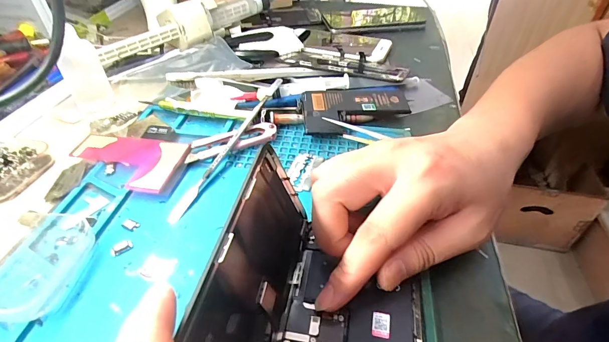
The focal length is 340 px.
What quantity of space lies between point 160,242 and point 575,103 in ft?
1.12

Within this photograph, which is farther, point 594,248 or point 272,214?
point 594,248

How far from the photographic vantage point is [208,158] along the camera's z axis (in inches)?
10.72

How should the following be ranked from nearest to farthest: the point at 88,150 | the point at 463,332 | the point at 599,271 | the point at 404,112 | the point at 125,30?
the point at 463,332, the point at 88,150, the point at 404,112, the point at 125,30, the point at 599,271

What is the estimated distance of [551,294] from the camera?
101.4cm

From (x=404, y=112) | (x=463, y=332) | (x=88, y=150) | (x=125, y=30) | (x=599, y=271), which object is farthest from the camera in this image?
(x=599, y=271)

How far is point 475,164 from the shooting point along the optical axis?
18.7 cm

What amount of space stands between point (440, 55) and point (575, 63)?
6.25 inches

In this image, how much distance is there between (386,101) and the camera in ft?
1.05

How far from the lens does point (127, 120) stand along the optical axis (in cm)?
32.9

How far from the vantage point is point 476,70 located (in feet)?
3.87

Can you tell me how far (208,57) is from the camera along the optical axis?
0.39 m

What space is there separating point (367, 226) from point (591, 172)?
1.22 meters

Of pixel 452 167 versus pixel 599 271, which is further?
pixel 599 271

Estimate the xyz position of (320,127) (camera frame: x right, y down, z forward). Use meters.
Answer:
(0.014, -0.037, 0.288)

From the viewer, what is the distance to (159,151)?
0.27 m

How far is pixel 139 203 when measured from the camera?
24.4 centimetres

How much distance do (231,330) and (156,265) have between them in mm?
59

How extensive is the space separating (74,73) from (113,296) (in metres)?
0.24

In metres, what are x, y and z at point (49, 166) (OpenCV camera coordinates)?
(-0.211, -0.004, 0.283)

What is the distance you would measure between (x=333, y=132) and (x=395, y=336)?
0.17 meters

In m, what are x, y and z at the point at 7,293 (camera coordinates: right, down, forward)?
(-0.164, 0.068, 0.188)

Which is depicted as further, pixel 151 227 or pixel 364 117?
pixel 364 117
